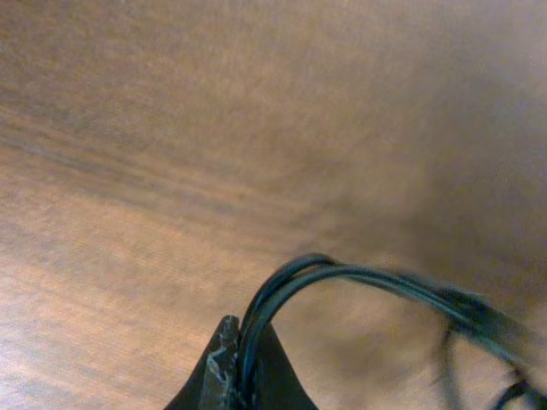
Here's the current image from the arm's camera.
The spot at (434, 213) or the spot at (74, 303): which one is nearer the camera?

The spot at (74, 303) is closer to the camera.

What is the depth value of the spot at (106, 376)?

About 187 millimeters from the camera.

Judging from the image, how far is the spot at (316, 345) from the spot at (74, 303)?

The distance is about 134 millimeters.

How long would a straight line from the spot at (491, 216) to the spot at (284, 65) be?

Around 166 millimeters, point to point.

